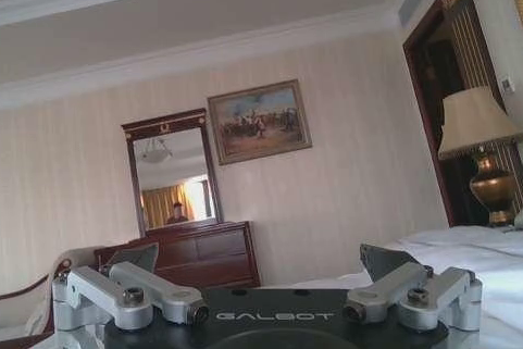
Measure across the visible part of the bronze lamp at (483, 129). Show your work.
Physical size ~ 57.4 cm
Endpoints: (476, 198), (488, 87)
Size in pixels = sqrt((488 - 476)**2 + (198 - 87)**2) = 112 px
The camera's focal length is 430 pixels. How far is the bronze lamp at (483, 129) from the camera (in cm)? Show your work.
Depth = focal length * physical size / size in pixels = 430 * 57.4 / 112 = 220.4 cm
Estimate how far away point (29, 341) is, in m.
1.522
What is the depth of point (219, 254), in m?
2.959
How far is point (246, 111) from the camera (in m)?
3.559
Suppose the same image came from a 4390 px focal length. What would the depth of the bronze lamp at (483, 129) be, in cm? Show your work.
Depth = focal length * physical size / size in pixels = 4390 * 57.4 / 112 = 2249.9 cm
